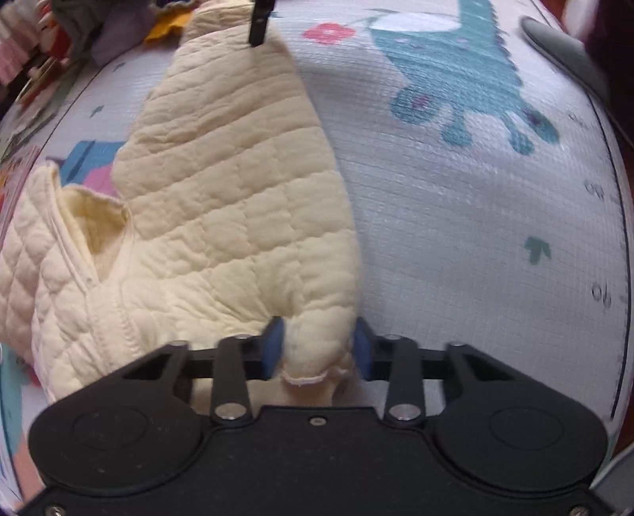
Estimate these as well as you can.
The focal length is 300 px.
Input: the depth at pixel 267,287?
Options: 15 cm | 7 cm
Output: 15 cm
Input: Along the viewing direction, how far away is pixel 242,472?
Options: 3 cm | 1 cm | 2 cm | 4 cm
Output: 4 cm
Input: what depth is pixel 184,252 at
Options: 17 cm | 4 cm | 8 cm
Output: 17 cm
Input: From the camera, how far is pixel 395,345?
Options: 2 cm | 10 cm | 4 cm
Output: 10 cm
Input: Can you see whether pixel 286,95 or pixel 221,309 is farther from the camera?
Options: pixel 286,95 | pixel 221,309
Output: pixel 286,95
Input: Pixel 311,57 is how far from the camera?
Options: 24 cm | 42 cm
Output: 24 cm
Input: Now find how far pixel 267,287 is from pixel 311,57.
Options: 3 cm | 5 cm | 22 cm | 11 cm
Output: 22 cm
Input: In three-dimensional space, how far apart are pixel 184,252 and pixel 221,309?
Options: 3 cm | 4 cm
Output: 4 cm
